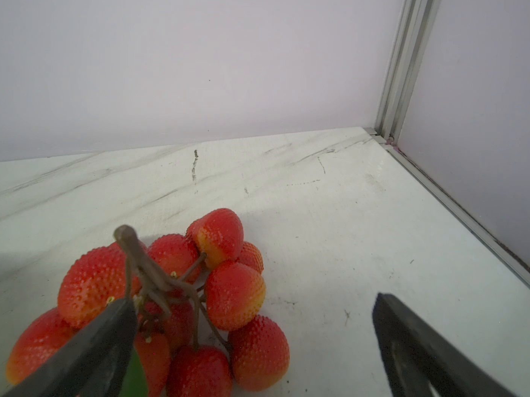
Q1. Suppose something hits the orange-yellow fruit at pixel (259, 356) on the side opposite the strawberry at pixel (48, 333). Does the orange-yellow fruit at pixel (259, 356) move right or left in the image?
A1. Left.

Q2. If I tell someone to run a cable straight from the camera to one object, which needs more cable, the red-yellow oblong fruit at pixel (249, 248) or the strawberry at pixel (48, 333)?
A2. The red-yellow oblong fruit.

Q3. If the photo were rotated 90 degrees clockwise, which would be further left: the orange-yellow fruit at pixel (259, 356) or the red-yellow oblong fruit at pixel (249, 248)?
A3. The orange-yellow fruit.

Q4. When rendering a z-buffer whose values increase with distance from the camera, which has the larger value, the red-yellow oblong fruit at pixel (249, 248) or the strawberry at pixel (48, 333)?
A4. The red-yellow oblong fruit.

Q5. After rotating the frame by 180°, which direction from the orange-yellow fruit at pixel (259, 356), left or right, would you look to find the strawberry at pixel (48, 333)?
A5. Right.

Q6. Turn the image a quarter turn counterclockwise. Which of the red-yellow oblong fruit at pixel (249, 248) or the strawberry at pixel (48, 333) would then be further left?
A6. The red-yellow oblong fruit.

